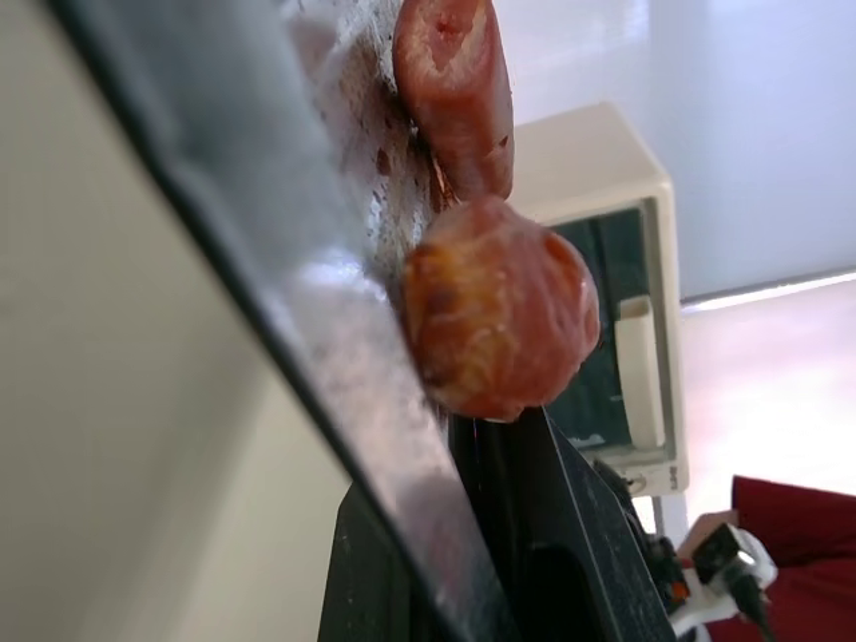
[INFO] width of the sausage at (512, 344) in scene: 24 millimetres
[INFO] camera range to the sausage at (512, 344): 59 millimetres
